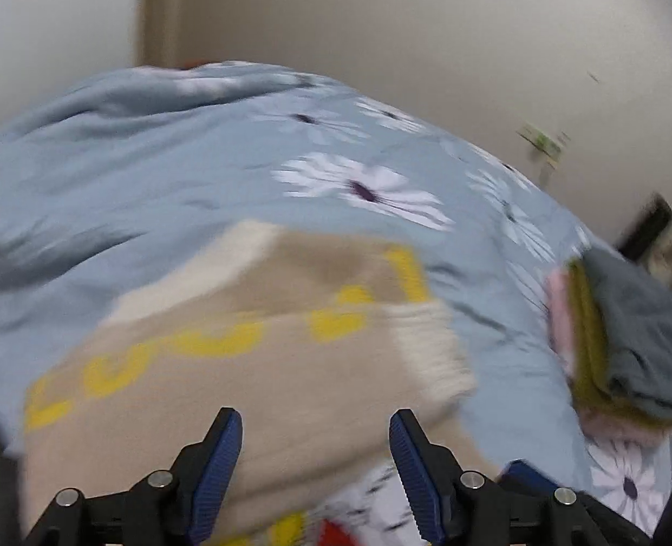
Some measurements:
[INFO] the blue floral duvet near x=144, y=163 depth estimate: 41.4 cm
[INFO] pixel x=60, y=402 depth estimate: 14.5 cm
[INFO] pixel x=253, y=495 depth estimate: 13.2 cm
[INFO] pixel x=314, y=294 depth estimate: 24.5 cm
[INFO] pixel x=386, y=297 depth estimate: 25.4 cm
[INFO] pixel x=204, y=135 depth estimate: 50.0 cm
